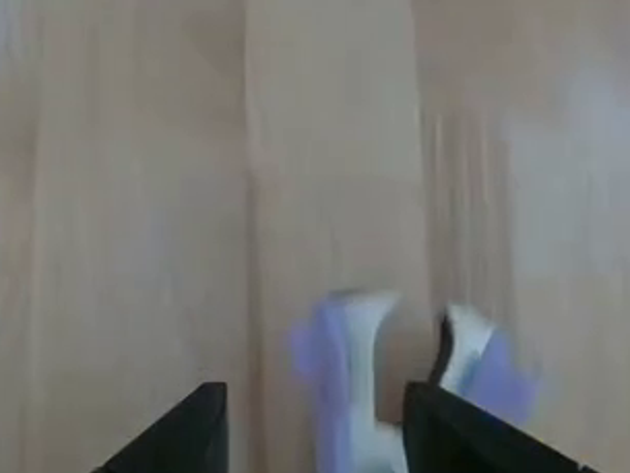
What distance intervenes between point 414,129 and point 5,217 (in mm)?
103

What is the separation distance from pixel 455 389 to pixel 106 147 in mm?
92

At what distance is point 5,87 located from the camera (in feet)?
0.462

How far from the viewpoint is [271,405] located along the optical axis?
5.77 inches

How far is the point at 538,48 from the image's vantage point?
0.202 m

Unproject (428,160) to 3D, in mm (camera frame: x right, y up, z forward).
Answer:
(29, 19, 178)

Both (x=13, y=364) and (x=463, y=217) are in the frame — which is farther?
(x=463, y=217)

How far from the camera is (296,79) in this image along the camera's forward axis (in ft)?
0.554

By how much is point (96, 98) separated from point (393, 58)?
0.078 metres

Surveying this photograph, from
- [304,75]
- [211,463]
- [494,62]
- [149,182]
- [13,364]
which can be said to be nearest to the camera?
[211,463]

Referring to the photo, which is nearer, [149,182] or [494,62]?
[149,182]

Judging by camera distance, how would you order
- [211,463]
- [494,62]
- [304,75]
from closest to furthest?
[211,463] < [304,75] < [494,62]

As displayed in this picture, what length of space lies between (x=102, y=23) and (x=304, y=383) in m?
0.094

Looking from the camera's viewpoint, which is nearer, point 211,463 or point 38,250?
point 211,463

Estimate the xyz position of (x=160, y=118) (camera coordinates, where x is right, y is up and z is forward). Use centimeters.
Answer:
(-3.6, 2.7, 15.3)

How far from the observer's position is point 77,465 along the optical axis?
128mm

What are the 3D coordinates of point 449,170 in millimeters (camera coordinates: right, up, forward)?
(34, 17, 180)

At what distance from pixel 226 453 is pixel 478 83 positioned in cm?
13.4

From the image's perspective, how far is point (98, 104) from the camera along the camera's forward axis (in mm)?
148

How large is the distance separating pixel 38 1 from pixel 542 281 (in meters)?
0.142

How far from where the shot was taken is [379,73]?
179mm

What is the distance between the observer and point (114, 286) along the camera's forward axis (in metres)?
0.140

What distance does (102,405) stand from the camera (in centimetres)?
13.2
